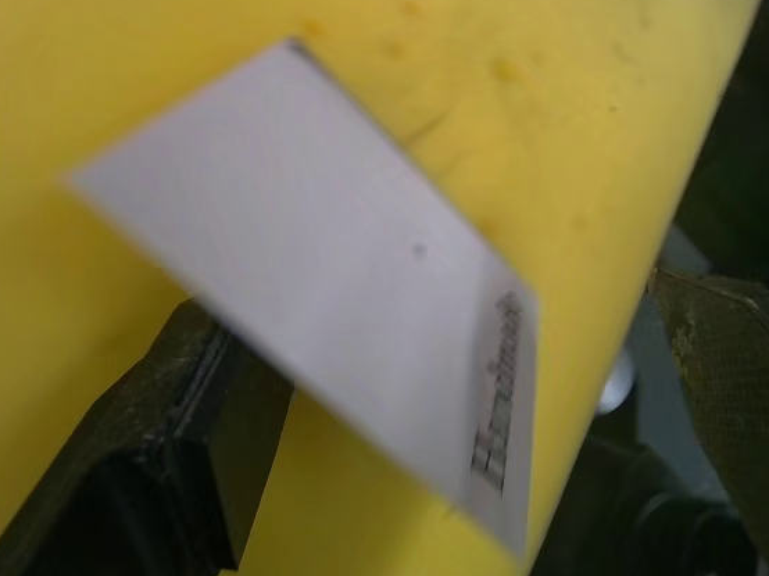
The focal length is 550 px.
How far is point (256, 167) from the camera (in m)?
0.081
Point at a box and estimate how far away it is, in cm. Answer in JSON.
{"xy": [318, 289], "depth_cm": 7.5}
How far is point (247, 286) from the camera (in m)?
0.067
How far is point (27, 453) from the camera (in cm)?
7.6
